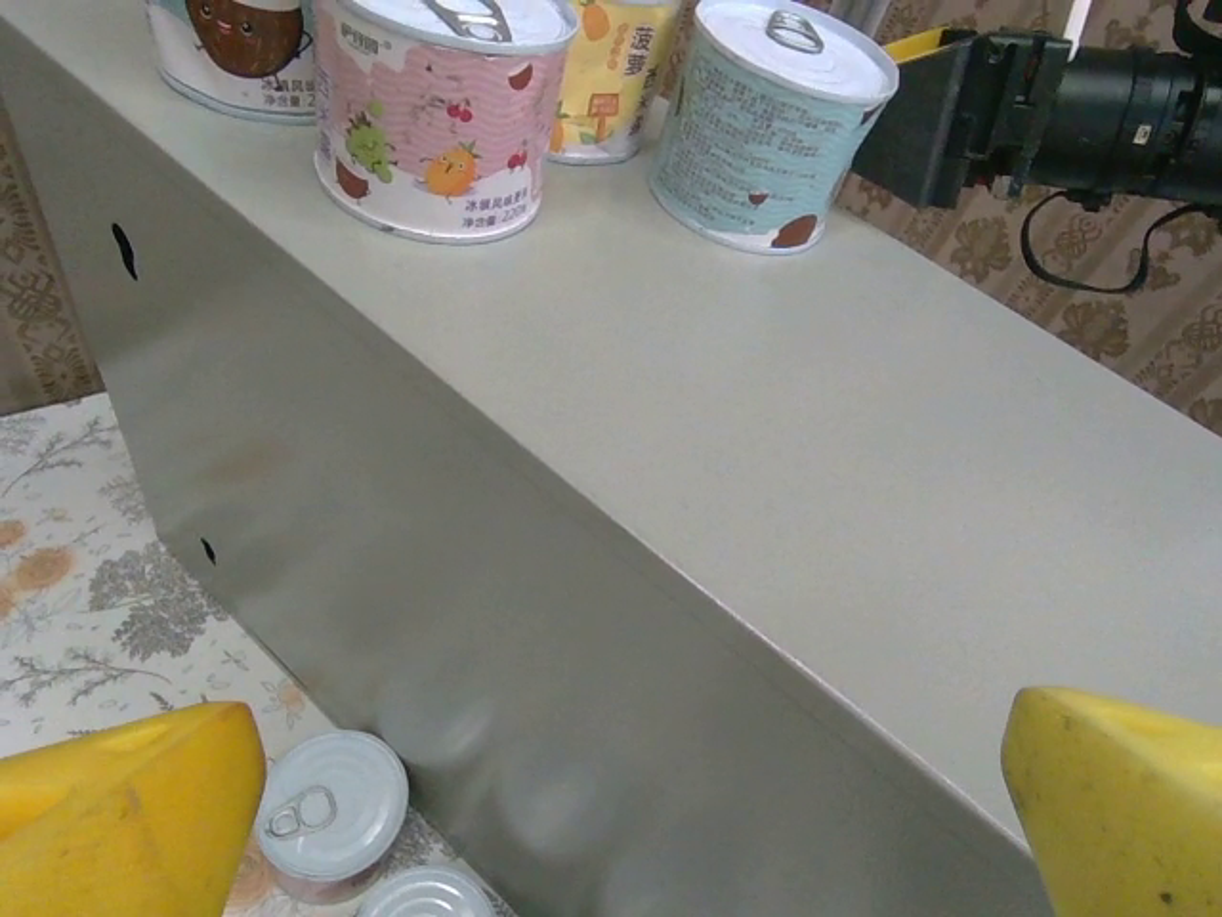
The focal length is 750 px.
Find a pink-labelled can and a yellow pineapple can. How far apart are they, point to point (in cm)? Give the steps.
Pink-labelled can: at (440, 96), depth: about 19.9 cm
Yellow pineapple can: at (621, 46), depth: about 25.4 cm
Gap across the image: about 6.6 cm
Depth gap = 25.4 - 19.9 = 5.5 cm
Straight-line distance = sqrt(gap across the image^2 + depth gap^2) = sqrt(6.6^2 + 5.5^2) = 8.6 cm
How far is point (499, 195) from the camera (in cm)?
23.0
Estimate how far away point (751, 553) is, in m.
0.184
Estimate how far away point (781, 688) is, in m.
0.173
